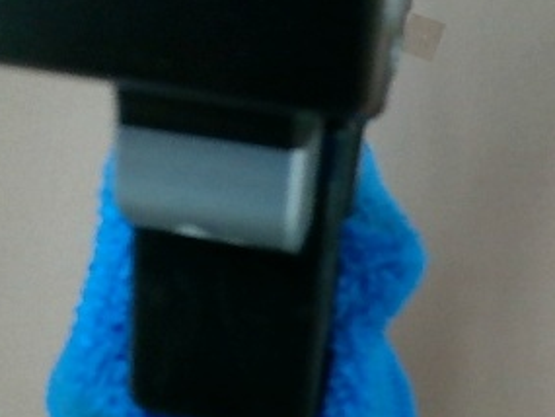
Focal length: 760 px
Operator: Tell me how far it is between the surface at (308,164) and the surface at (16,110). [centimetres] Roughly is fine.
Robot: ~45 centimetres.
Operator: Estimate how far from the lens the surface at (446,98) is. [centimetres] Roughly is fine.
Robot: ~50 centimetres.
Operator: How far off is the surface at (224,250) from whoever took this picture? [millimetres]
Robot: ~105 millimetres.
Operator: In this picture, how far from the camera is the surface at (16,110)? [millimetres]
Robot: ~510 millimetres.
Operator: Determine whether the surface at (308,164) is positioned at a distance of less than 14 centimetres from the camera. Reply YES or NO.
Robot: YES.
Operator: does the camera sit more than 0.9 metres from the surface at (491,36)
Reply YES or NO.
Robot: NO.
